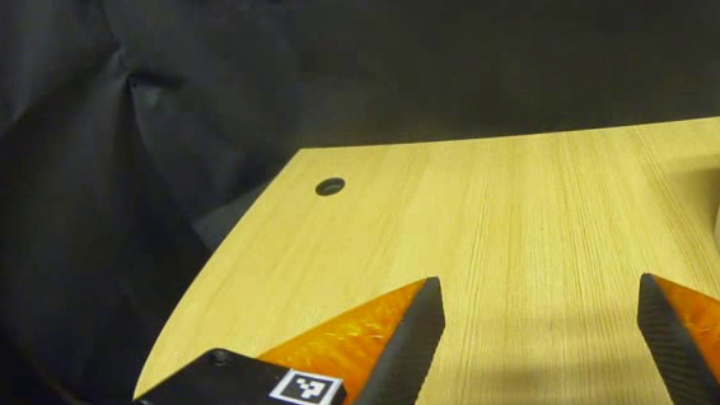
depth of the surface at <567, 139> ... 0.36 metres
estimated depth of the surface at <430, 55> ... 0.35 metres
farther from camera (the surface at <426, 167> vs the surface at <213, 201>) ... the surface at <213, 201>
